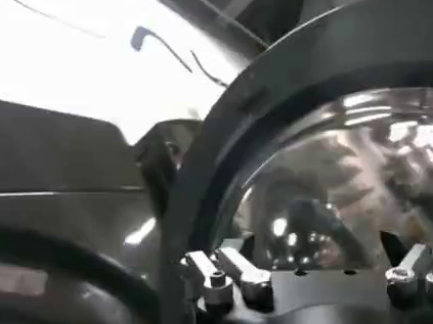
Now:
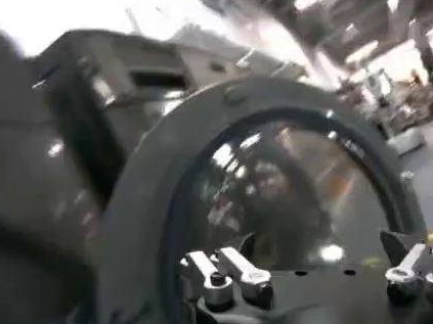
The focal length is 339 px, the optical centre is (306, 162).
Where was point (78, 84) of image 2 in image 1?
[163, 162]
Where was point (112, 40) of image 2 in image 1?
[188, 128]
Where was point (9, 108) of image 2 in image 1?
[119, 179]
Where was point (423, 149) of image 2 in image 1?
out of view
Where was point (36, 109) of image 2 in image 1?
[136, 180]
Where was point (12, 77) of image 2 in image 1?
[122, 157]
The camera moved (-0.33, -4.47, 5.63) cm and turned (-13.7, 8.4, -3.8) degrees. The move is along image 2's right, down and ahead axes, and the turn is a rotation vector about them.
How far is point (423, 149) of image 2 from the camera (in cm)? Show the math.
Match in image 1: out of view, so can't triangulate
Estimated depth: about 491.9 cm
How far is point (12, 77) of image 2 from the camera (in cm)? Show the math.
Match in image 1: (122, 157)
Lens distortion: small
With the camera's turn undone = (122, 157) rotated by (13.7, -8.4, 3.8) degrees = (46, 53)
Parallax in x = 46 - 12 = 34 px
Pixels from centre = 46 - 306 = -260 px
Depth = (focal length * move right - pixels from centre * move ahead) / parallax = (339 * (-0.33) - (-260) * 5.63) / 34 = (-111.87 - (-1463.8)) / 34 = 1351.93 / 34 = 39.8 cm
